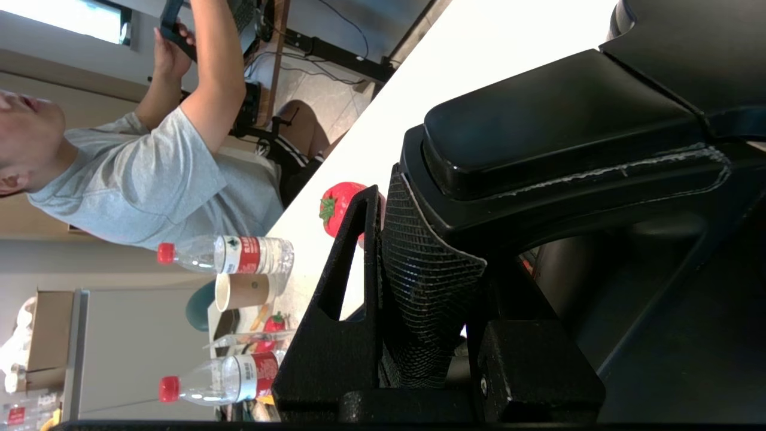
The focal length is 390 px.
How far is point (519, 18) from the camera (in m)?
0.34
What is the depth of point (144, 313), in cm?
188.3
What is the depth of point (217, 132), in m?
0.80
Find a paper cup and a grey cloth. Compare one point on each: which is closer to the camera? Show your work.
Paper cup: at (243, 289), depth ≈ 69.2 cm
Grey cloth: at (147, 192), depth ≈ 79.5 cm
Depths: 69.2 < 79.5
Answer: paper cup
